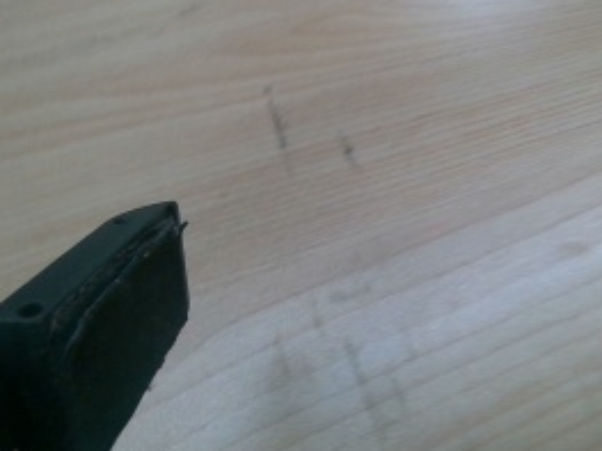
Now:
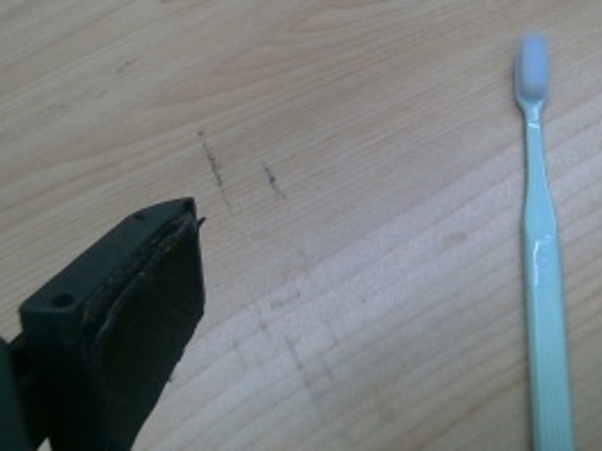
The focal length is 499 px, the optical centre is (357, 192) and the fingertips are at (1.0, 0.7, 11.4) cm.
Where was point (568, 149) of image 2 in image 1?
out of view
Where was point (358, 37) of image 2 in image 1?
[461, 21]
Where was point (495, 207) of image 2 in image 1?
out of view
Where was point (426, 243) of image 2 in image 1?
[536, 250]
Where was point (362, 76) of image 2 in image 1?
[464, 60]
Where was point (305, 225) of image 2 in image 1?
[384, 208]
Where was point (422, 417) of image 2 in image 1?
out of view
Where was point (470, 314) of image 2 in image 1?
[592, 344]
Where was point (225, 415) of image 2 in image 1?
[250, 433]
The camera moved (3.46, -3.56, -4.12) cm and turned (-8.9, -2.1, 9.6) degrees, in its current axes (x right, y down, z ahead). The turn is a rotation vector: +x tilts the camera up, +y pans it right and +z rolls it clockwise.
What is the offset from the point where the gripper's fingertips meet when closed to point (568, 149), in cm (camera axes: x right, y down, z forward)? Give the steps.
Same point in image 1: out of view, so can't triangulate
Depth by eye ≈ 19.8 cm
Right of the camera = (x − centre x) × depth / focal length = (568 − 357) × 19.8 / 499 = 8.4 cm
Down from the camera = (y − centre y) × depth / focal length = (149 − 192) × 19.8 / 499 = -1.7 cm
From the fingertips = (right, down, depth) − fingertips = (8.4, -1.7, 19.8) − (1.0, 0.7, 11.4) = (7.4, -2.4, 8.4) cm
Would closing now pinch that exact spot? no
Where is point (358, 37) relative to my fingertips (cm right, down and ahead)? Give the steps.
Same point in image 1: (461, 21)
Lens distortion: small
Corrected for the turn = (461, 21) rotated by (8.9, 2.1, -9.6) degrees = (449, -91)
Shift in y = -91 − 37 = -128 px
Pixels from centre = -91 − 192 = -283 px
Depth = (focal length × move down − pixels from centre × move ahead) / shift = (499 × (-3.56) − (-283) × (-4.12)) / (-128) = (-1776.44 − 1165.96) / (-128) = -2942.4 / (-128) = 23.0 cm
Right of the camera = (x − centre x) × depth / focal length = (358 − 357) × 23.0 / 499 = 0.0 cm
Down from the camera = (y − centre y) × depth / focal length = (37 − 192) × 23.0 / 499 = -7.1 cm
From the fingertips = (right, down, depth) − fingertips = (0.0, -7.1, 23.0) − (1.0, 0.7, 11.4) = (-1.0, -7.8, 11.6) cm
Would closing now pinch that exact spot? no
